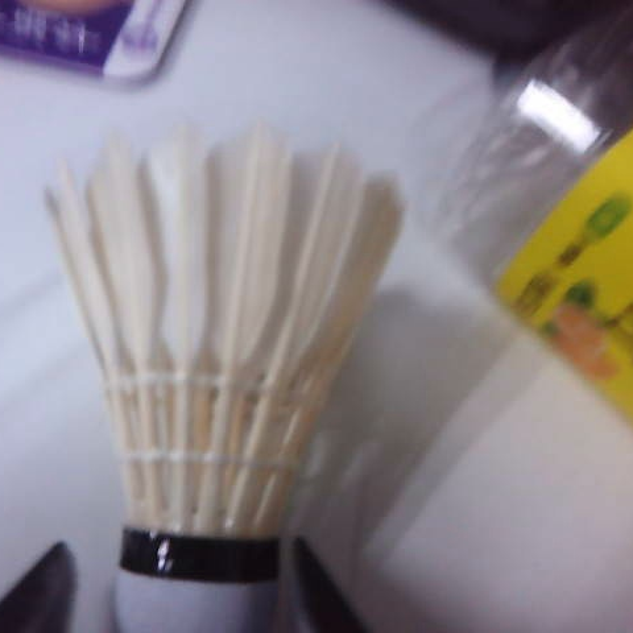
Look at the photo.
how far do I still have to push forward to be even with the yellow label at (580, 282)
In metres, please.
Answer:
approx. 0.038 metres
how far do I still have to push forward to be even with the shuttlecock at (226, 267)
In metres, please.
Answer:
approx. 0.019 metres
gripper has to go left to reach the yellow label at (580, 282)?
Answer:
no
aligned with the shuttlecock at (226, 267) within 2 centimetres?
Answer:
no
